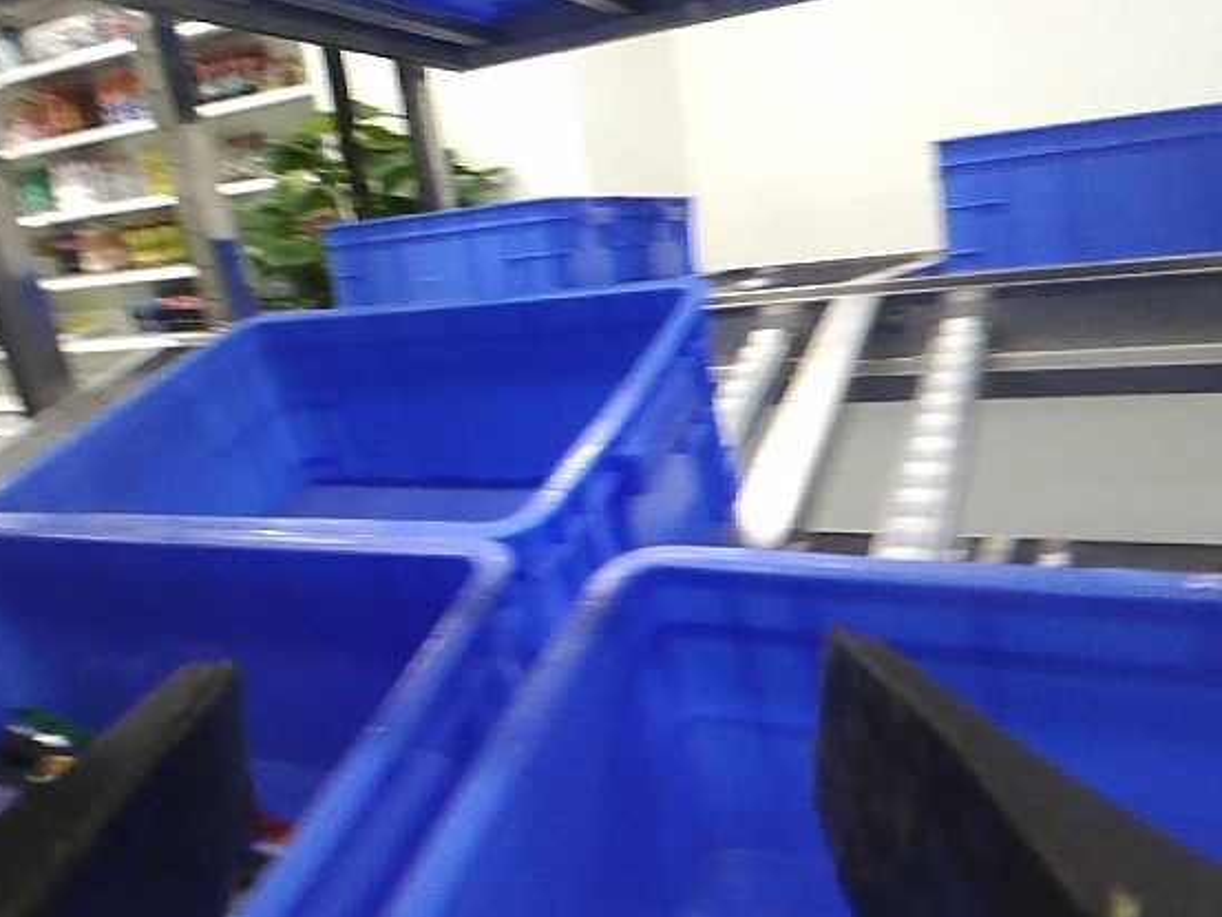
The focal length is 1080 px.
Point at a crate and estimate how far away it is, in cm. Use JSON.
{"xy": [518, 248], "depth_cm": 145.3}
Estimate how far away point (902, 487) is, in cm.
72.8
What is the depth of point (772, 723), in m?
0.449
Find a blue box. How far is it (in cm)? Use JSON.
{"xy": [546, 425], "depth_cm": 80.9}
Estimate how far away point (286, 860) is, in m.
0.348
